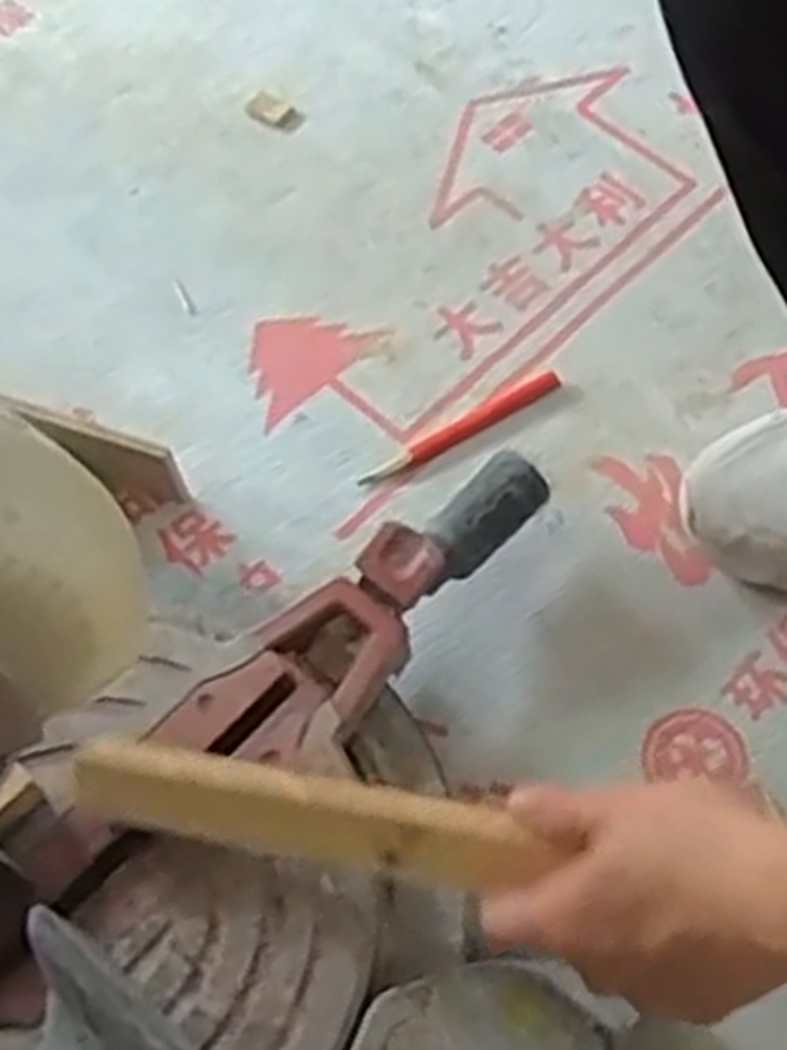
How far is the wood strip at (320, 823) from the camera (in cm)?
54.4
